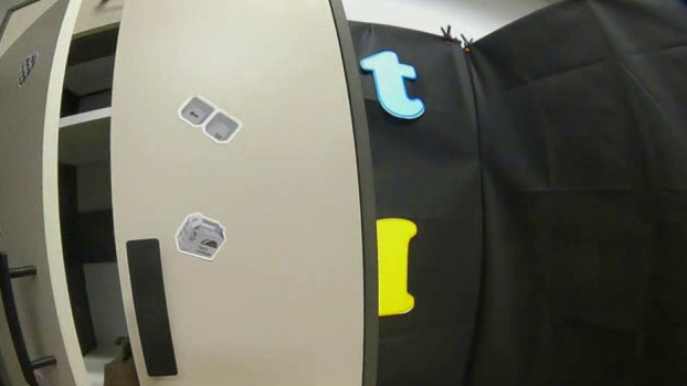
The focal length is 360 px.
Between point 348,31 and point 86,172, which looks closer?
point 348,31

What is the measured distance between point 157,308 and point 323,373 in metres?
0.204

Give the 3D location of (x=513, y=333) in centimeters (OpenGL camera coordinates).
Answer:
(58.2, -47.4, -98.0)

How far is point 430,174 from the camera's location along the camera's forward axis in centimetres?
112.9

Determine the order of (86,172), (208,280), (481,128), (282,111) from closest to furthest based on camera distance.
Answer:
(208,280)
(282,111)
(86,172)
(481,128)

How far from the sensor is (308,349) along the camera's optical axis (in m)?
0.347

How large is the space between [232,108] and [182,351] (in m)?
0.289

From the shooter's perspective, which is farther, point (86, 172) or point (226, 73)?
point (86, 172)

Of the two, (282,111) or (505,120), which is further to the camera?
(505,120)

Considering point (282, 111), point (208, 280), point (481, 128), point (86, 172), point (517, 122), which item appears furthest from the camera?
point (481, 128)

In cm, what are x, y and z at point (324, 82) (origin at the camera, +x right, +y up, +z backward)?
(-1.6, 14.6, -39.1)

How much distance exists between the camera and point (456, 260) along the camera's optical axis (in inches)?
44.49

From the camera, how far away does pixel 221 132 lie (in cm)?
33.6

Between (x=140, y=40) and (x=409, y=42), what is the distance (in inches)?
42.83

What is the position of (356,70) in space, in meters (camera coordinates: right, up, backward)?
(0.022, 0.171, -0.411)

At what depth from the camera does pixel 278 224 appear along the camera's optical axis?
0.349 metres

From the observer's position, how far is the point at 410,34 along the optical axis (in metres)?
1.204

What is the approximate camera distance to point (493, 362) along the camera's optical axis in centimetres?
102.5

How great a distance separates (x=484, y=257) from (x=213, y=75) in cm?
109.8

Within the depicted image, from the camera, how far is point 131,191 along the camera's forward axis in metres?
0.293

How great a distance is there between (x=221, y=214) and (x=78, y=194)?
49.3 cm

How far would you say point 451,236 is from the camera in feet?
3.710

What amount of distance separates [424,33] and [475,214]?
0.783m
